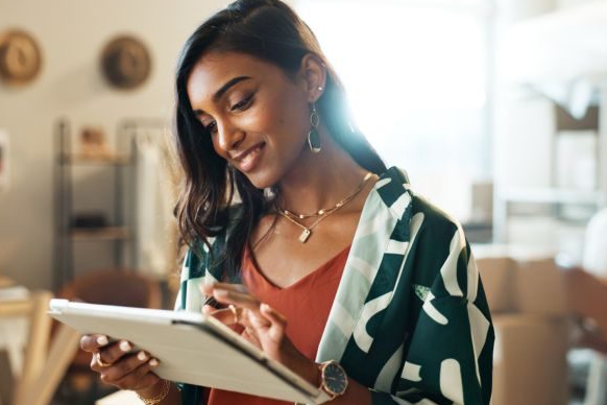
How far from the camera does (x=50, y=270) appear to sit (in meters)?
6.13

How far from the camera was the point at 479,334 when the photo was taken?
4.26 feet

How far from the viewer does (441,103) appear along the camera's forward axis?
768cm

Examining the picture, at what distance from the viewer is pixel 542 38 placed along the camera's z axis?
4.78 metres

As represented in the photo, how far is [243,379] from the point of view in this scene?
1148mm

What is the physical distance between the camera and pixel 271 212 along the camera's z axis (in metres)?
1.59

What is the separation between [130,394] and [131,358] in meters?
0.99

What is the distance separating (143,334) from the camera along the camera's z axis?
1125mm

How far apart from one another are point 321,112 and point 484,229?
19.4ft

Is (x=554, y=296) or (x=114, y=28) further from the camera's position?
(x=114, y=28)

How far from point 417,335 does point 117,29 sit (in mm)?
5503

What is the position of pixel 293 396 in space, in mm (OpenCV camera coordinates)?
(-13, 261, 1127)

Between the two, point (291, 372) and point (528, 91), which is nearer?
point (291, 372)

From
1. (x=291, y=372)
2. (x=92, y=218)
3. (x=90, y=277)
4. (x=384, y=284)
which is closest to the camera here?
(x=291, y=372)

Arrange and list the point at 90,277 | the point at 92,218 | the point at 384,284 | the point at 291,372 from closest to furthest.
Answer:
the point at 291,372
the point at 384,284
the point at 90,277
the point at 92,218

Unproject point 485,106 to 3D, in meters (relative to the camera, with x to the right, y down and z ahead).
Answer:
(1.73, -0.91, 7.92)

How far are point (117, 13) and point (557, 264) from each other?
3.90m

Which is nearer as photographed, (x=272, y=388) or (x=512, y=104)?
(x=272, y=388)

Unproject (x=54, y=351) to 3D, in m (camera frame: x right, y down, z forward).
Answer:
(-1.07, 0.64, 3.59)

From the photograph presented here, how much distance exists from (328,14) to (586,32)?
3052 mm

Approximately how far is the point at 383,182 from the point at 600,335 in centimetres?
331

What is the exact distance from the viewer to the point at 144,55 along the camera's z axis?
6.40m

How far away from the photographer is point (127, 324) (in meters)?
1.08
